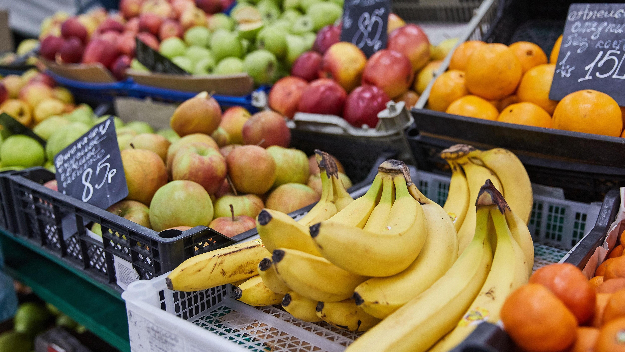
Prompt: How far does the camera sit from the red apple at [389, 72]? Answer in a sentence.
Response: From the lens, the red apple at [389, 72] is about 38.1 inches away.

Prompt: What's the grasp width for the red apple at [389, 72]? Answer in a sentence.
Response: The span of the red apple at [389, 72] from edge to edge is 2.8 inches.

Prompt: How wide is the yellow-green apple at [180, 206] where the fingers would close on it? Answer in a sentence.
Response: To fit around the yellow-green apple at [180, 206], the fingers should spread 3.0 inches.

Prompt: Please tell me whether the banana at [419, 270] or the yellow-green apple at [180, 206] is farther from the camera. Answer in a sentence.
Response: For the banana at [419, 270] versus the yellow-green apple at [180, 206], the deeper object is the yellow-green apple.

